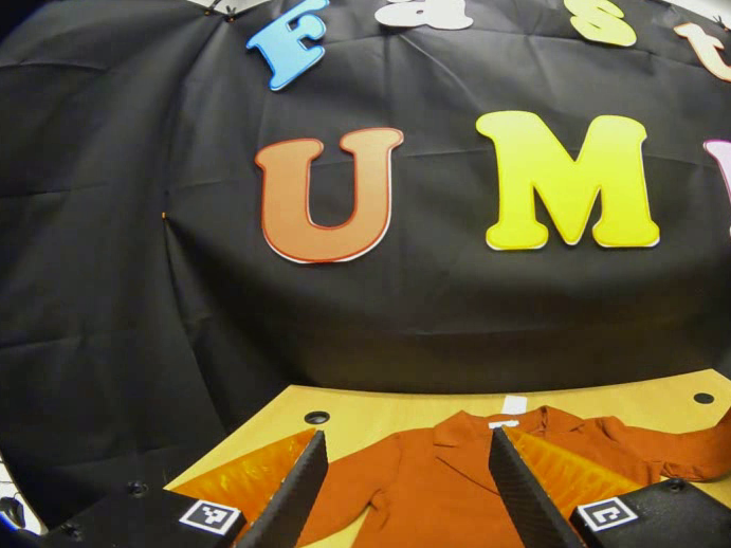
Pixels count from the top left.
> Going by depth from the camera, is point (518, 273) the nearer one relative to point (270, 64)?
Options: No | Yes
Yes
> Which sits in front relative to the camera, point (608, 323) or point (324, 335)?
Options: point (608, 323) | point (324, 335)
point (608, 323)
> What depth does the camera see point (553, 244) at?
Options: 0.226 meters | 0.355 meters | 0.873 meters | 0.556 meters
0.556 meters
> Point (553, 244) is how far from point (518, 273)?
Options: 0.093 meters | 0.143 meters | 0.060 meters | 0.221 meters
0.093 meters
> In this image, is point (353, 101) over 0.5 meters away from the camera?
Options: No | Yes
Yes
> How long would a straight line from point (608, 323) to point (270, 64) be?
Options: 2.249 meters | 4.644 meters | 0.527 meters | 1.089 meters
1.089 meters
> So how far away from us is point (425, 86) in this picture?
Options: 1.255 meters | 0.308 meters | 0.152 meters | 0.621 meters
0.621 meters
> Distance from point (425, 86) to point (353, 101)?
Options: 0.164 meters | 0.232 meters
0.164 meters
